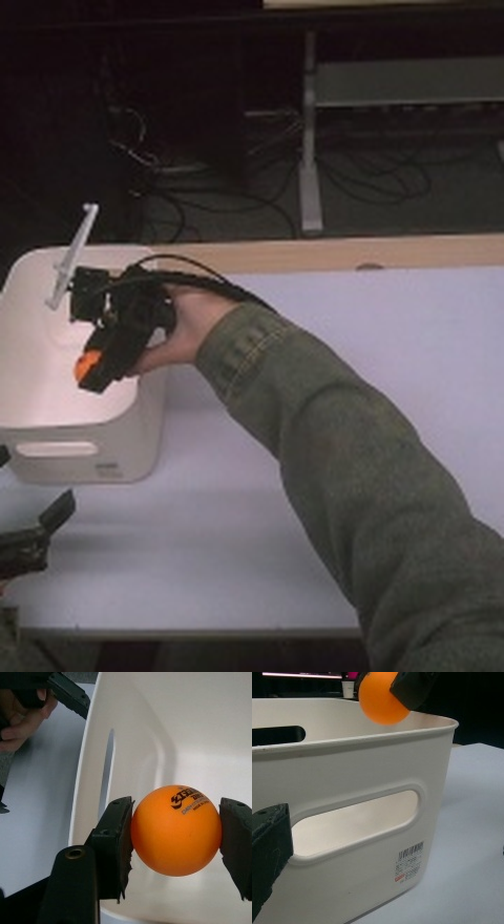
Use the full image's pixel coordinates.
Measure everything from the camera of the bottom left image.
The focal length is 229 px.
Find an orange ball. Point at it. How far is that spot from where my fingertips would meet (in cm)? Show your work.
Where the fingertips would meet: pixel (171, 811), depth ≈ 11.2 cm
Orange ball: pixel (175, 831), depth ≈ 7.3 cm
Forward = object depth - fingertip depth = 7.3 - 11.2 = -3.9 cm
Right of the fingertips ≈ -0.2 cm
Down from the fingertips ≈ 0.4 cm
Total distance = sqrt(forward^2 + right^2 + down^2) = sqrt((-3.9)^2 + (-0.2)^2 + 0.4^2) = 3.9 cm
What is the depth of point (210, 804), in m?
0.08
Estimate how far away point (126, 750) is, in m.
0.23
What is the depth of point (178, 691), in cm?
20.6
